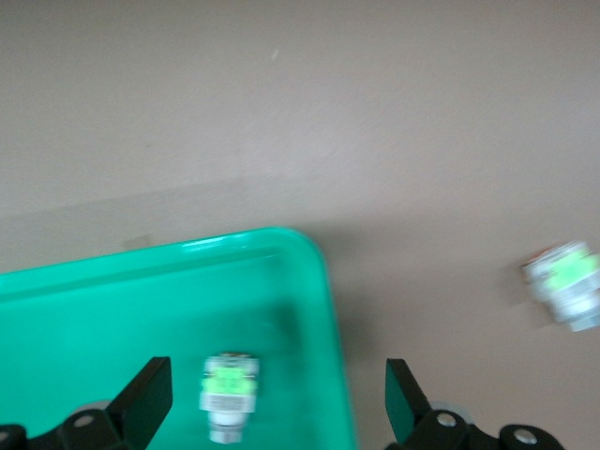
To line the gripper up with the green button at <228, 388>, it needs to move 5.0cm to the left.
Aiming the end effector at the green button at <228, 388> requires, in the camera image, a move down.
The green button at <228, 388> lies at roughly 29.1cm from the camera.
